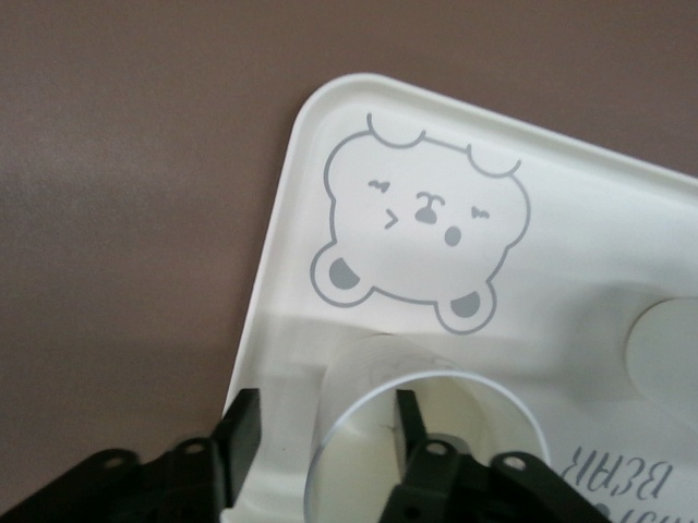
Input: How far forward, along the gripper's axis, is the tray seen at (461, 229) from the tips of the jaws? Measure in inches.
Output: 1.9 inches
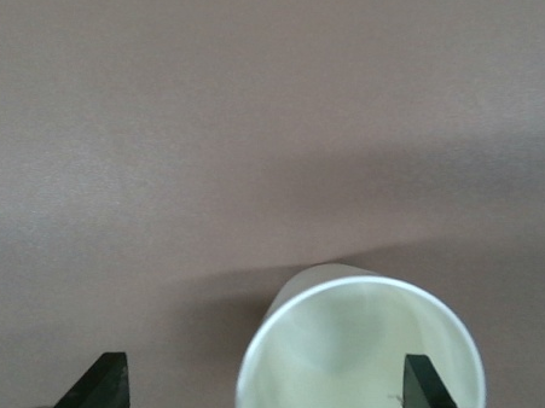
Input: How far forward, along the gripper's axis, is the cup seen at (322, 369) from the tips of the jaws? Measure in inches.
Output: 2.2 inches
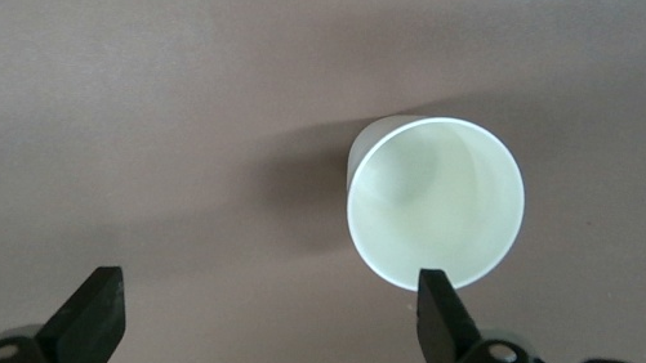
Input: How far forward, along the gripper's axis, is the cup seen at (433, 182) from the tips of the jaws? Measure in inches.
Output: 5.1 inches
